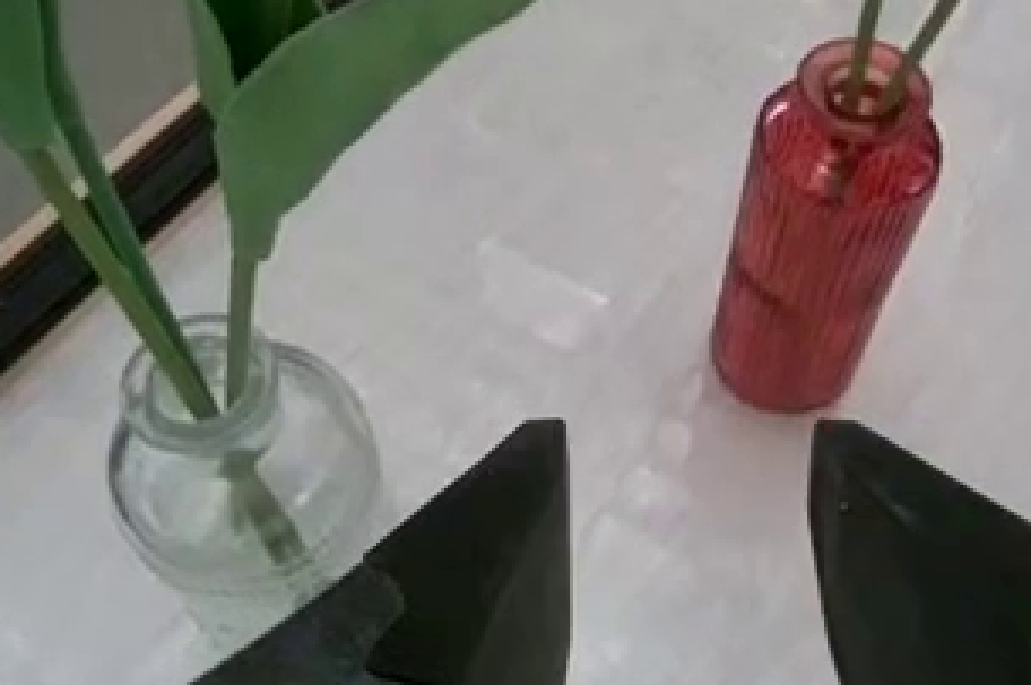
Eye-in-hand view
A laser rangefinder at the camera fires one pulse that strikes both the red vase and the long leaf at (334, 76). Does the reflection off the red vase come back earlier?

no

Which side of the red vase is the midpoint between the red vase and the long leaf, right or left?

left

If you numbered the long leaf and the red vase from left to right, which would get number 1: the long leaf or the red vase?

the long leaf

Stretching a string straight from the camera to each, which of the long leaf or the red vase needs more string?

the red vase

